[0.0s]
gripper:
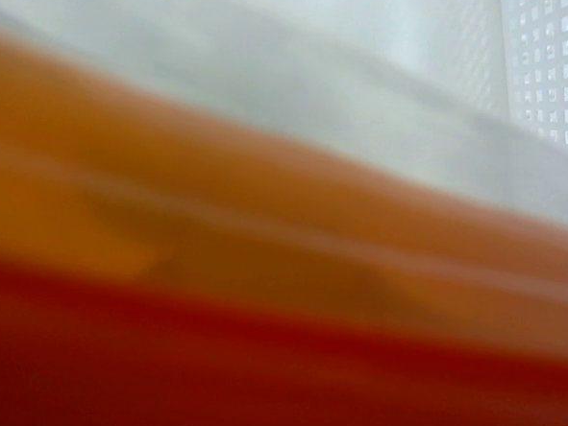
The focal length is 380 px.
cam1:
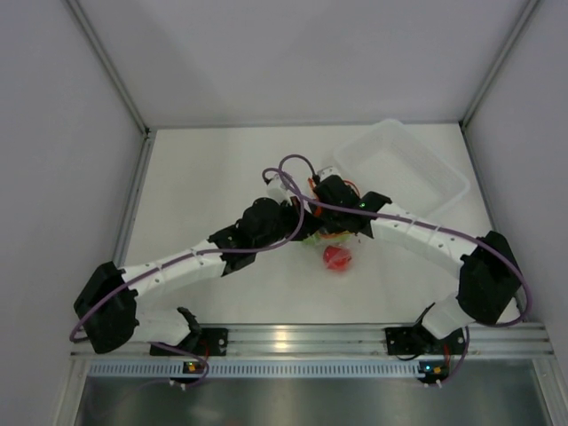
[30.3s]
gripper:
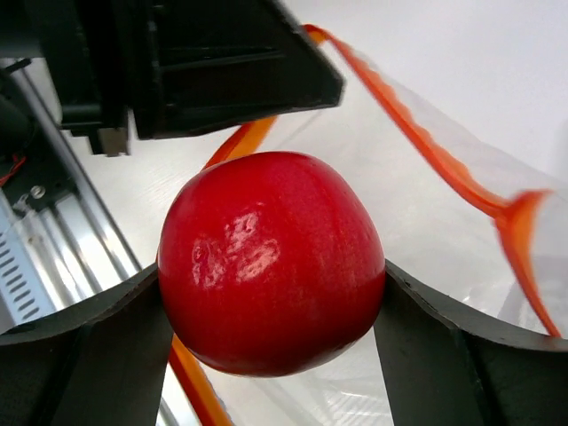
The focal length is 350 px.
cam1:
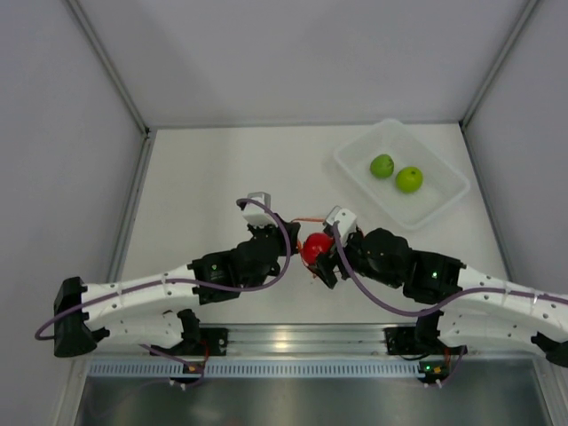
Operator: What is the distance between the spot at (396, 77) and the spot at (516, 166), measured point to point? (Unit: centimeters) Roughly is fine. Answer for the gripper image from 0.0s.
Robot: roughly 11 cm
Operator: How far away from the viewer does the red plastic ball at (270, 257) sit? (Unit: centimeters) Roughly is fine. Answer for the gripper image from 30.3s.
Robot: Approximately 9 cm.
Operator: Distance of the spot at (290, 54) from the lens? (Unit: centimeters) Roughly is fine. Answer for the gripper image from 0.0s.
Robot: Roughly 23 cm.
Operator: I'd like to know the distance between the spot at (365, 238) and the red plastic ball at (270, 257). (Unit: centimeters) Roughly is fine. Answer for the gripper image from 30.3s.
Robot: Roughly 3 cm.
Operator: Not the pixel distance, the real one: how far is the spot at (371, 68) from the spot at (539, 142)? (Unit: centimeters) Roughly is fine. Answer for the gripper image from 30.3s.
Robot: It comes to 22 cm.
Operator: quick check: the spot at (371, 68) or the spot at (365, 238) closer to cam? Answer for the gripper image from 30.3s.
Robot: The closer one is the spot at (365, 238).
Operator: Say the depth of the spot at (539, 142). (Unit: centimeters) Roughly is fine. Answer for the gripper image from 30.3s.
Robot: It's 41 cm away.
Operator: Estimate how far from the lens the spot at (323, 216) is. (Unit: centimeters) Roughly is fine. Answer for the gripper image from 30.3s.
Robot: I'd say 10 cm.
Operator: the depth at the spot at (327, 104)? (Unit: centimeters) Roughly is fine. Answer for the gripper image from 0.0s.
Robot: Approximately 24 cm.
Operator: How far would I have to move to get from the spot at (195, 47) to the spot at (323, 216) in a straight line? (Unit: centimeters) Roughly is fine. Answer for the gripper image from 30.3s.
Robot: About 7 cm.
